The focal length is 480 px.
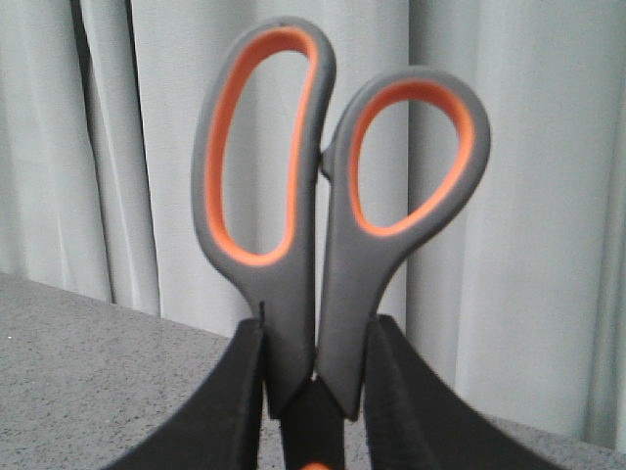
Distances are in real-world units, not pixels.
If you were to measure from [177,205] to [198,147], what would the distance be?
1.139 feet

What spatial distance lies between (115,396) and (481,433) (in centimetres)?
38.1

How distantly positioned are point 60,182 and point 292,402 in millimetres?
490

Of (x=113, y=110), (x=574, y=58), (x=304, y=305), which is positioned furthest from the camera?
(x=113, y=110)

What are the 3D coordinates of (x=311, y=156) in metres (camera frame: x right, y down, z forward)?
(-0.001, -0.017, 0.119)

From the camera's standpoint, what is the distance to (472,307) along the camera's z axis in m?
0.36

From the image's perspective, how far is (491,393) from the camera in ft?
1.21

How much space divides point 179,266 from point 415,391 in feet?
1.41

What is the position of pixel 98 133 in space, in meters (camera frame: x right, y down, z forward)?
(-0.224, -0.094, 0.495)

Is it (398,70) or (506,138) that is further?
(506,138)

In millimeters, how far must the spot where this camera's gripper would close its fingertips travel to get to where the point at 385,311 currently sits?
286

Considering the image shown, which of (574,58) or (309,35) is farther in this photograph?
(574,58)

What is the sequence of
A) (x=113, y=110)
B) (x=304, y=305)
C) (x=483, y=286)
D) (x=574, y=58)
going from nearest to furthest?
(x=304, y=305)
(x=574, y=58)
(x=483, y=286)
(x=113, y=110)

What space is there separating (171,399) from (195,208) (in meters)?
0.30

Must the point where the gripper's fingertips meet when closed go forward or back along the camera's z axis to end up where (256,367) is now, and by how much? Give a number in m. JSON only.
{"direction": "back", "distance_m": 0.027}

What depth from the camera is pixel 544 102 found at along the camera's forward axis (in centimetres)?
30.6

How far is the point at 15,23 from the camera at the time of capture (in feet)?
1.61

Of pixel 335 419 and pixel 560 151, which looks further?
pixel 560 151

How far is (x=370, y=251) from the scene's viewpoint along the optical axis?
0.393 feet

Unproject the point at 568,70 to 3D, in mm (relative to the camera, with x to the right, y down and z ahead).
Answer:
(158, -97, 302)

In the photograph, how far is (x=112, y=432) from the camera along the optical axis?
344mm

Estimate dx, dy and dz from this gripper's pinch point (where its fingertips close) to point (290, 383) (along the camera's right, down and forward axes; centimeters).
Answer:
(-0.7, 0.6, -0.3)

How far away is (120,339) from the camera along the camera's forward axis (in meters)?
0.47

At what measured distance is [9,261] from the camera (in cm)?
61.4

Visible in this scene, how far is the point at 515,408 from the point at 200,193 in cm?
33.4

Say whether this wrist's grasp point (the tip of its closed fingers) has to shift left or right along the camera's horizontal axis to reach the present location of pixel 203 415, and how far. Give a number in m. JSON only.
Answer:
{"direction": "left", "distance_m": 0.018}

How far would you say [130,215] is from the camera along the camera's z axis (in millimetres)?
489
